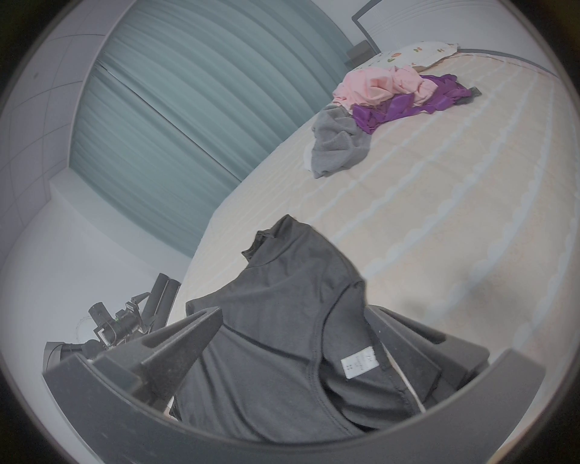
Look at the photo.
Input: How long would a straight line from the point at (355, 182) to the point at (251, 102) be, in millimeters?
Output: Roughly 1395 millimeters in a straight line.
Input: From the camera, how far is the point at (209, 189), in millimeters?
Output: Looks like 1599 millimeters.
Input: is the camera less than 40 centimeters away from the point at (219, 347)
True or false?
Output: True
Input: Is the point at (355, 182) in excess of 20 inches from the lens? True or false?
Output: False
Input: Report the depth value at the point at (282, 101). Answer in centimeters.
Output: 111.2 centimeters, roughly.
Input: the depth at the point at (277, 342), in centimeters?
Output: Approximately 18.7 centimeters.
